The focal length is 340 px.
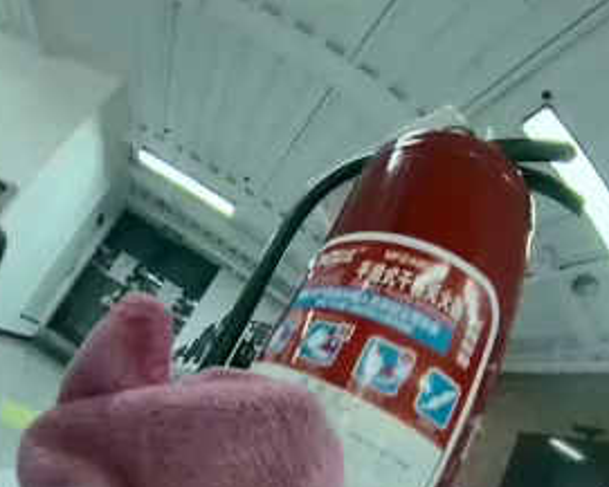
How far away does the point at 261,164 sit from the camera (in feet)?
11.731

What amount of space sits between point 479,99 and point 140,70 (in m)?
2.783

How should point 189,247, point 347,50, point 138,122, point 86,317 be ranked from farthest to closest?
1. point 189,247
2. point 86,317
3. point 138,122
4. point 347,50

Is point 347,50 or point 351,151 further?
point 351,151

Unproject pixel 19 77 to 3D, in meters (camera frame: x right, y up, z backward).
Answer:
(-2.636, 1.918, -2.706)

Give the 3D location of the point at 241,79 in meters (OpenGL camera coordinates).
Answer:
(-0.450, 1.354, -2.806)

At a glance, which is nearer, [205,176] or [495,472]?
[495,472]

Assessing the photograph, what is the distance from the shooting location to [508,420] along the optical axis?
313.6 centimetres

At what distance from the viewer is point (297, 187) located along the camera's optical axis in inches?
142.92

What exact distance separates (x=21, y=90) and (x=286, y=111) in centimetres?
254.2

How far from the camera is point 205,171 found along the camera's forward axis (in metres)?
3.952

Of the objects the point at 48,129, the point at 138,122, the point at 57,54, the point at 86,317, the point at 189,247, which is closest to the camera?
the point at 48,129

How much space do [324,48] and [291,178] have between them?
56.58 inches

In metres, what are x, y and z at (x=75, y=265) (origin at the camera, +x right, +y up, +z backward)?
(-3.263, -0.153, -4.258)

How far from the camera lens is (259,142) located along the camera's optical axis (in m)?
3.325

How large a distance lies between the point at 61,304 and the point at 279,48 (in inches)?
169.38

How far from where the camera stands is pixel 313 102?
9.045 ft

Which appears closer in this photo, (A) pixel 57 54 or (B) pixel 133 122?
(A) pixel 57 54

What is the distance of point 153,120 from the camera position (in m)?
3.581

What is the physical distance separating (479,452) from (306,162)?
338.3 centimetres

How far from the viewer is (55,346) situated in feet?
12.380

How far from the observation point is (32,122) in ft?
8.531

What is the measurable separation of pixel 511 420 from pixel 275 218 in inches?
133.27
